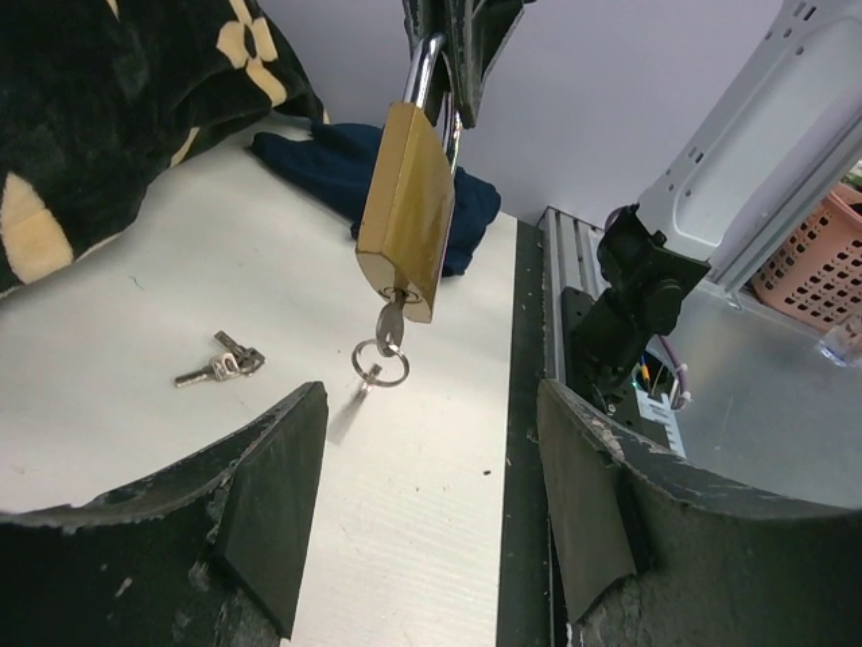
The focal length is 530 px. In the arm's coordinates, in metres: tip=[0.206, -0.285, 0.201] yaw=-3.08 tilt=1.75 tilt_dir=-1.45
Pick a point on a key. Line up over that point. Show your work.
Key: pixel (222, 367)
Where the gripper would land: (316, 638)
Error right in the picture ≈ -0.094 m
Error up in the picture ≈ 0.156 m
Picture right, in the arm's axes = (cos(yaw), sin(yaw)) = (cos(-3.08), sin(-3.08)) = (-0.998, -0.062)
Picture up, in the arm's axes = (-sin(yaw), cos(yaw)) = (0.062, -0.998)
Move = error right · picture right + error up · picture up = -0.094 · (-0.998, -0.062) + 0.156 · (0.062, -0.998) = (0.103, -0.150) m
New position = tip + move = (0.206, -0.285) + (0.103, -0.150) = (0.309, -0.435) m
Distance to move = √(0.103² + (-0.150)²) = 0.182 m
Lined up before the move (within 0.02 m)? 0.182 ≥ 0.02, so no
